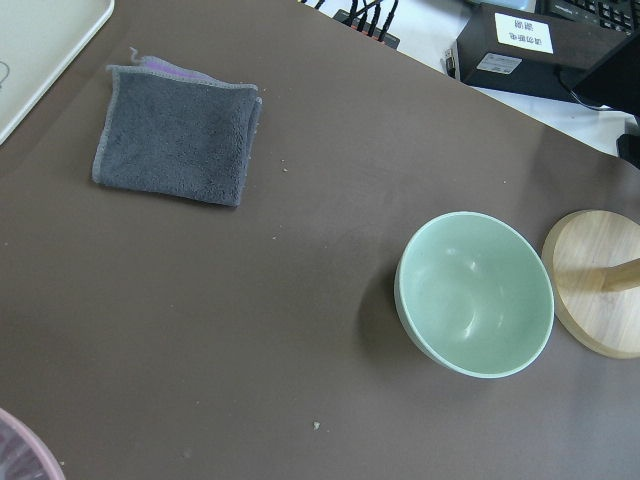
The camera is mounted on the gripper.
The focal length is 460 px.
(1) Provide the 3D position vector of the wooden disc in the camera's frame, axes x right, y down, z forward, in inches.
Solution: 10.6, 2.0, 17.6
